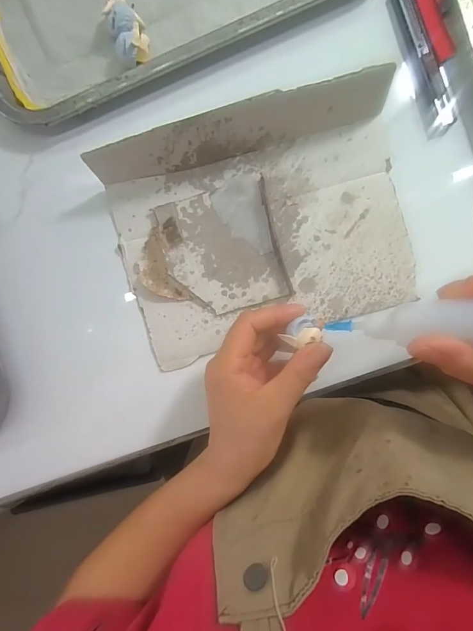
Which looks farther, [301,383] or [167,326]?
[167,326]

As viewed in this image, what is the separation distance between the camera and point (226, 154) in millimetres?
302

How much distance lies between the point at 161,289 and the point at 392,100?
24.8cm

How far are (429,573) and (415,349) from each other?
120mm

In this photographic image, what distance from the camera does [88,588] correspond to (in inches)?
11.08

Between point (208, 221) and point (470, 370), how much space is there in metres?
0.217

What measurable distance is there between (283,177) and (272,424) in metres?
0.200

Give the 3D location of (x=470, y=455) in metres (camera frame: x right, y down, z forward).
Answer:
(0.151, 0.090, 0.235)

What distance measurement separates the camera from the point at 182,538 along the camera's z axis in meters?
0.256

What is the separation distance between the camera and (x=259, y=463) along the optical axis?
24.3cm

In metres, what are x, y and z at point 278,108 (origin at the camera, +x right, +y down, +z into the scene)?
(0.031, -0.150, 0.268)

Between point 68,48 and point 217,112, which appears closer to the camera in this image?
point 217,112

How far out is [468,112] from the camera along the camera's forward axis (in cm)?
30.2

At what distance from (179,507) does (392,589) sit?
0.482 ft

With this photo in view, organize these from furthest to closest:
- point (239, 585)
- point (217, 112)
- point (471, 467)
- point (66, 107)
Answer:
point (66, 107) > point (217, 112) > point (471, 467) > point (239, 585)

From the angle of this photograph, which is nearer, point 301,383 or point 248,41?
point 301,383

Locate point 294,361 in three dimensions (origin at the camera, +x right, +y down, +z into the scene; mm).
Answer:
(38, 31, 243)

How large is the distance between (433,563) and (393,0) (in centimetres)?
40.0

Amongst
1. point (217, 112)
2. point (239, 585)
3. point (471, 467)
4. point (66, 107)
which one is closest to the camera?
point (239, 585)

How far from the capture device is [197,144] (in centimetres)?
28.6

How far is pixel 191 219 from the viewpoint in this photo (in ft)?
1.017

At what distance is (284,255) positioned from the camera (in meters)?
0.311

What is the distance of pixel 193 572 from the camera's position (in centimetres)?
22.6
